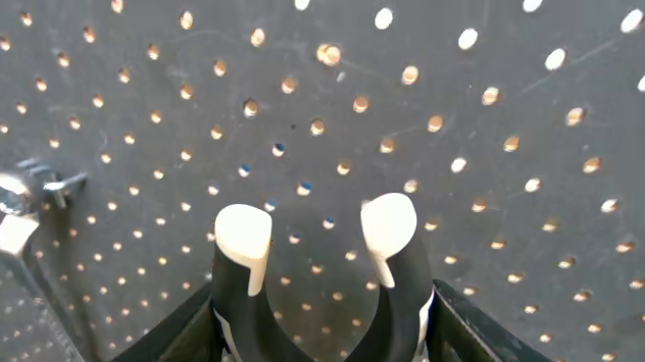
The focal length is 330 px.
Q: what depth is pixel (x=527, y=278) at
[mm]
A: 131 millimeters
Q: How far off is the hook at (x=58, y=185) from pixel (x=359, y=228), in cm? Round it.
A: 15 centimeters
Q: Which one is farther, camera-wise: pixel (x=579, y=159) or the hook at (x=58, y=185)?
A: The hook at (x=58, y=185)
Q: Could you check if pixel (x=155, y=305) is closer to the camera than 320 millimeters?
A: Yes
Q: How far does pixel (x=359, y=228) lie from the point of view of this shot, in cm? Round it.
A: 14 centimeters
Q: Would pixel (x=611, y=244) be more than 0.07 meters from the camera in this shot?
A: Yes
